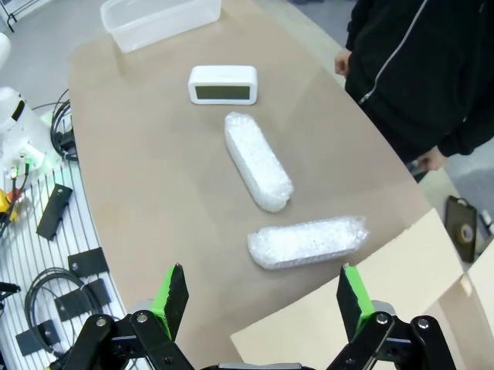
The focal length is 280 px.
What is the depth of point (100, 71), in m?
0.620
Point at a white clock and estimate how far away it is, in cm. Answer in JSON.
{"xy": [213, 84], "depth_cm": 51.0}
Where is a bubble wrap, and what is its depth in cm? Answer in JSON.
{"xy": [266, 180], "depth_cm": 41.9}
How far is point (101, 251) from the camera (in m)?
0.580
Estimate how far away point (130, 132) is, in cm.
54.2
